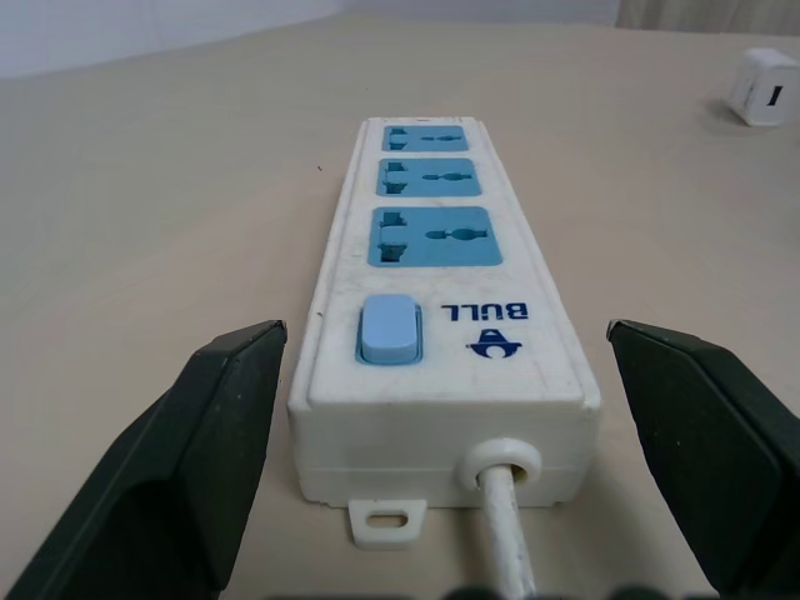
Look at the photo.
> Which statement about distance from the camera is true: the blue switch is nearer or the white charger is nearer?
The blue switch is nearer.
> To bring the camera into contact with one of the white charger or the blue switch, which needs more travel?
The white charger.
> Which direction, left or right, would you tug the white charger to get it nearer the middle of the image?
Left.
> With y measured upward from the image's bottom edge, is the y of the white charger less than the y of the blue switch?
No.
> If you slide a card upward over the picture from the bottom, which of the blue switch or the white charger disappears sooner?
The blue switch.
> In which direction, leftward or rightward from the camera, would a sideways sweep of the blue switch bring it into contact with the white charger?
Rightward.
